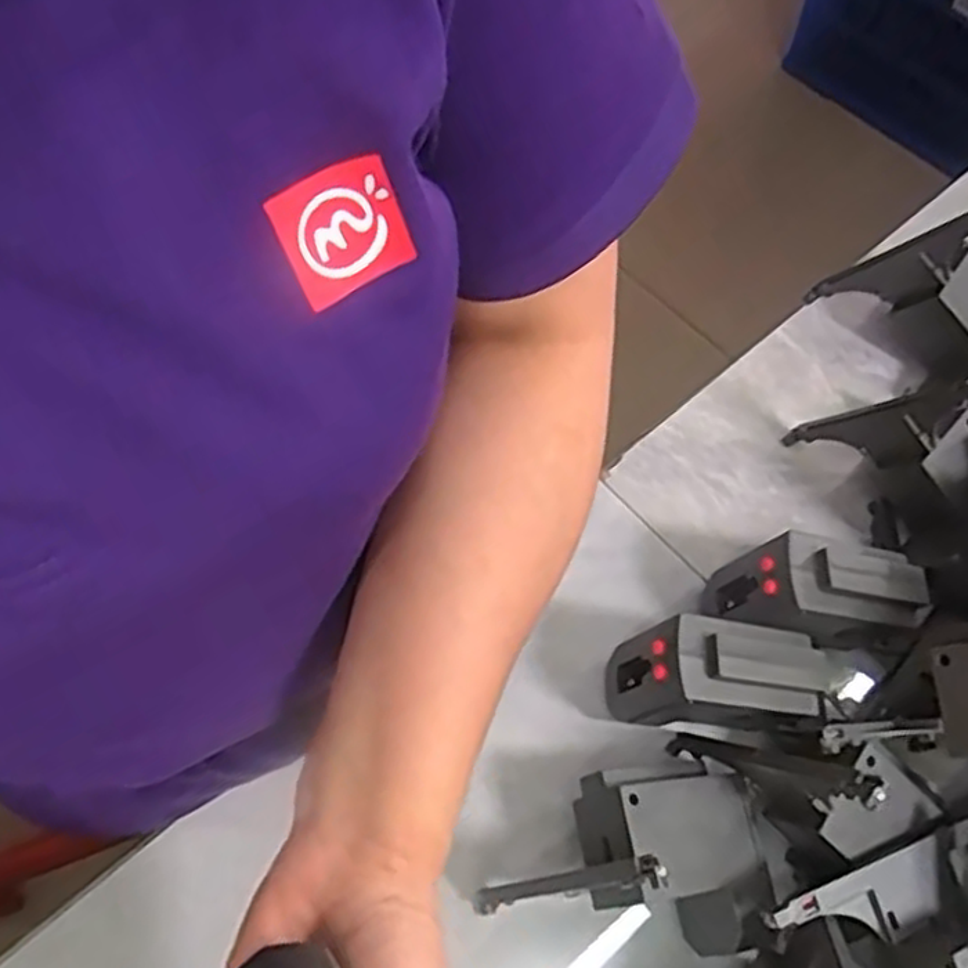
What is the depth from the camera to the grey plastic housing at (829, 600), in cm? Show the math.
Edge pixels: (718, 569), (929, 615)
Real span parallel to the image plane ≈ 11.1 cm
Span in pixels = √((929 - 718)² + (615 - 569)²) = 216 px
Focal length ≈ 890 px
Depth = focal length × real span / span in pixels = 890 × 11.1 / 216 = 45.7 cm
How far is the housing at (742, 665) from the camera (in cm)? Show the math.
Edge pixels: (607, 665), (877, 678)
Real span parallel to the image plane ≈ 13.4 cm
Span in pixels = √((877 - 607)² + (678 - 665)²) = 270 px
Depth = focal length × real span / span in pixels = 890 × 13.4 / 270 = 44.2 cm
